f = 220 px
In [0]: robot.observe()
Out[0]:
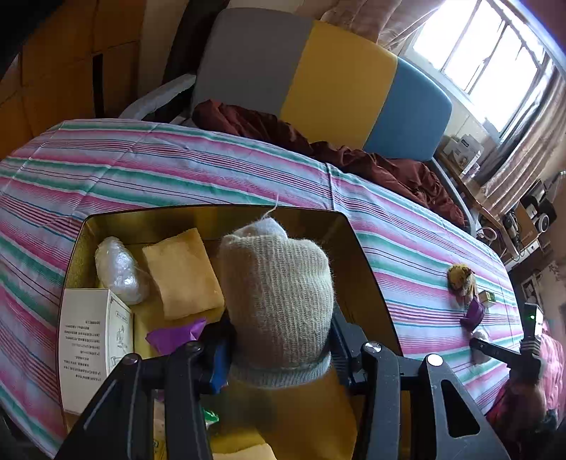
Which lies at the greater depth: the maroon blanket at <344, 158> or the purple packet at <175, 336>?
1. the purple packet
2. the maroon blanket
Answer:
2
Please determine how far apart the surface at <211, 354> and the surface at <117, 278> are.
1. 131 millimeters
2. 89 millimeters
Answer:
1
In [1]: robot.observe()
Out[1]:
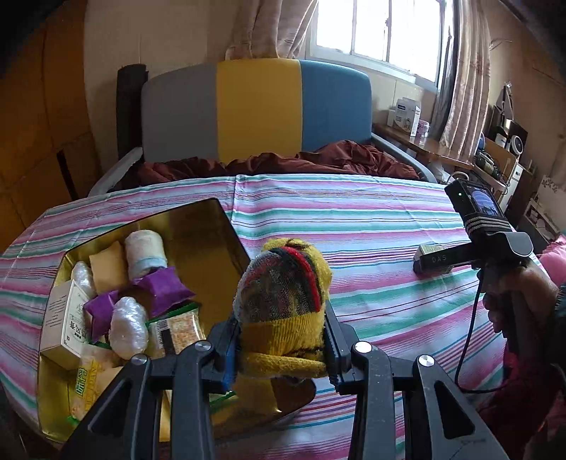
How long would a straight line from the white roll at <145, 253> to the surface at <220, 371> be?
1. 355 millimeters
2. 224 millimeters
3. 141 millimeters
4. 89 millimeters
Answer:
2
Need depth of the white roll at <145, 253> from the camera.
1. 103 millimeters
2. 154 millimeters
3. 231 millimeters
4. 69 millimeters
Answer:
3
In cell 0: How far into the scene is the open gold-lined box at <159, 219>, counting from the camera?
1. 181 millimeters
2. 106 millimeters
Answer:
1
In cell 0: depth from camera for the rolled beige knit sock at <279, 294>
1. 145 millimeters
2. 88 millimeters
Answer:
2
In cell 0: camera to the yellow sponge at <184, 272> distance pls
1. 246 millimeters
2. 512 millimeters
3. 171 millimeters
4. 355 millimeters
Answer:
3
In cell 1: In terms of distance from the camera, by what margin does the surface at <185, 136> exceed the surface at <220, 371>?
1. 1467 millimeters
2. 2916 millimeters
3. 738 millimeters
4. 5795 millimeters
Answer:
3
